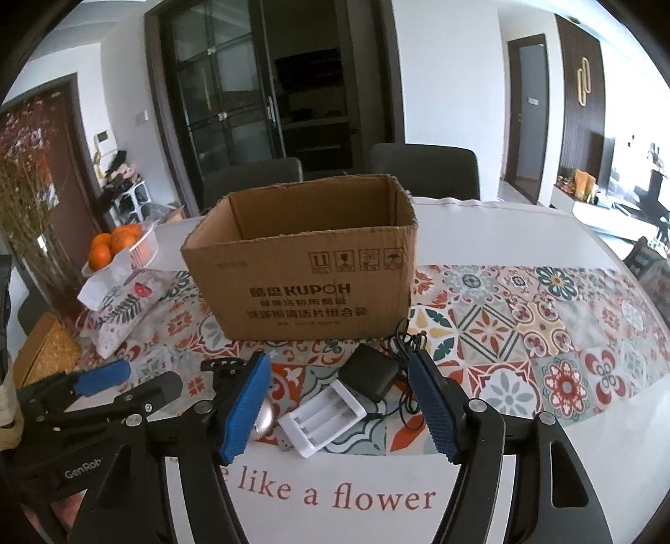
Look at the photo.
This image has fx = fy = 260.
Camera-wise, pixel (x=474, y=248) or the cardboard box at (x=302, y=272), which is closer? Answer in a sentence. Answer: The cardboard box at (x=302, y=272) is the nearer one.
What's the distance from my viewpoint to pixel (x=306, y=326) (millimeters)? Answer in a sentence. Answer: The camera is 289mm from pixel (x=306, y=326).
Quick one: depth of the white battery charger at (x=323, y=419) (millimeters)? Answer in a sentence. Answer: It's roughly 224mm from the lens.
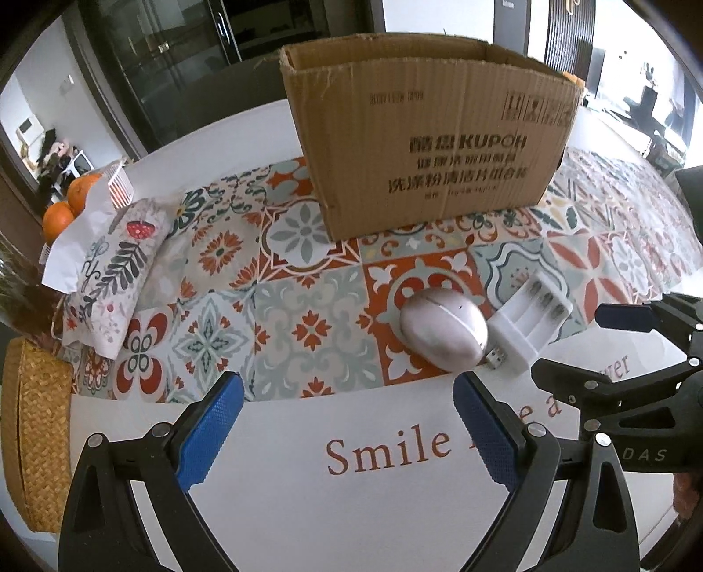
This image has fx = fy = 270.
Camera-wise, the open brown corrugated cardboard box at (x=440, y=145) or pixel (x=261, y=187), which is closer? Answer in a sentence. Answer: The open brown corrugated cardboard box at (x=440, y=145) is the nearer one.
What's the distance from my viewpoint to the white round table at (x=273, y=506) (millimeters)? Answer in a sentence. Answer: The camera is 140mm from the white round table at (x=273, y=506).
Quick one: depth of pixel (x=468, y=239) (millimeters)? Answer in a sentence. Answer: It's roughly 218mm from the lens.
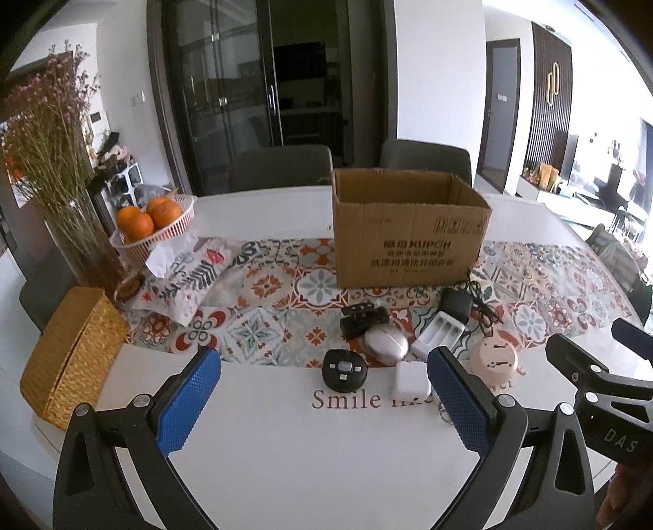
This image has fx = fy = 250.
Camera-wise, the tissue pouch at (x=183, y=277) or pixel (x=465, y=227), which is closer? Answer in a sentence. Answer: Pixel (x=465, y=227) is the nearer one.
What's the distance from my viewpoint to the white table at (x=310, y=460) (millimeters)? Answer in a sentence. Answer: The camera is 218mm from the white table at (x=310, y=460).
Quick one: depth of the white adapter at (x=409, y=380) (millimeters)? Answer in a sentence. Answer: It's roughly 255mm from the lens.
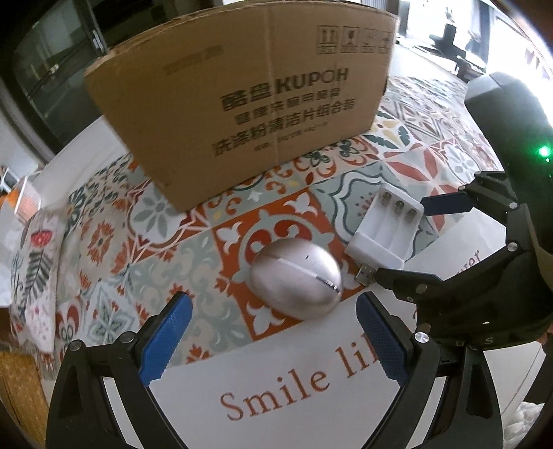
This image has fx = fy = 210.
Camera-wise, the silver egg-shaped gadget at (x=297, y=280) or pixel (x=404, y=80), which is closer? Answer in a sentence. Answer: The silver egg-shaped gadget at (x=297, y=280) is the nearer one.
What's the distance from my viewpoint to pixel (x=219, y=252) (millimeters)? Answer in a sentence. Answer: The camera is 168mm from pixel (x=219, y=252).
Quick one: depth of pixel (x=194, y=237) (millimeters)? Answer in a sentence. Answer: It's roughly 175mm from the lens.
